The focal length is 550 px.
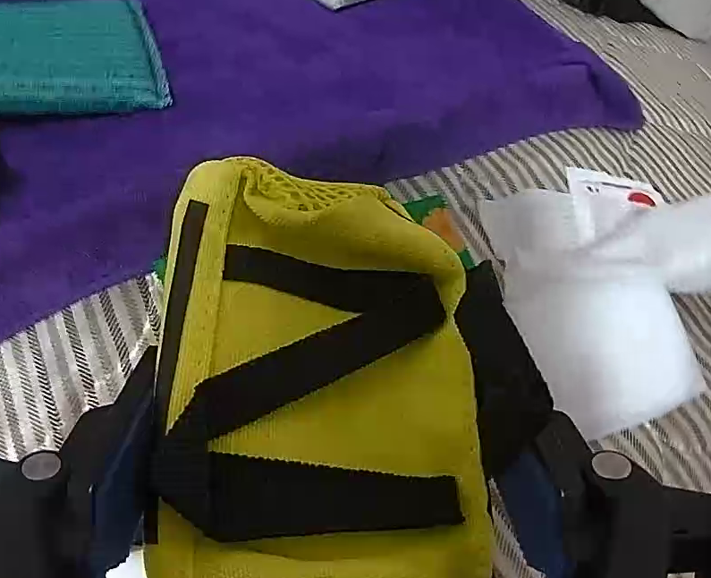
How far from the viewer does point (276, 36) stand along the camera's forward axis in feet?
0.91

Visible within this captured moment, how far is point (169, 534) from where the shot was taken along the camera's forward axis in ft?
0.28

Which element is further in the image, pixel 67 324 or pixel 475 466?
pixel 67 324

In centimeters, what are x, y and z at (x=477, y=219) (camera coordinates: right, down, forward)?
(5.5, -3.1, 24.4)

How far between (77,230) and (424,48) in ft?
0.73

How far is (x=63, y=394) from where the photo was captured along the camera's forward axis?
17.2 centimetres

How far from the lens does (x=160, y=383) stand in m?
0.10

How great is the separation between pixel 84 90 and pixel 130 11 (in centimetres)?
7.5

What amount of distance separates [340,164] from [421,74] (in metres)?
0.10

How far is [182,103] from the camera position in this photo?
23.9 cm

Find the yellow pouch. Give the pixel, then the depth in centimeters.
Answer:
(325, 392), 10.5 centimeters

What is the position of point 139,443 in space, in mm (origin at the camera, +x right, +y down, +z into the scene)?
(-37, 28, 88)

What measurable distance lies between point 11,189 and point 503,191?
22.7 centimetres

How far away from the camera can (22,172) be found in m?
0.21

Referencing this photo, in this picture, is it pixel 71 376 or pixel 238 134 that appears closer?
pixel 71 376

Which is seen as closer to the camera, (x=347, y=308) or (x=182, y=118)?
(x=347, y=308)

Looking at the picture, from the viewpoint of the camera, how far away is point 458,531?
0.10m

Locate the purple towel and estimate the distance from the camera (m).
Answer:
(244,97), 0.249 m

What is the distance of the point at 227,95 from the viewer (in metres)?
0.25
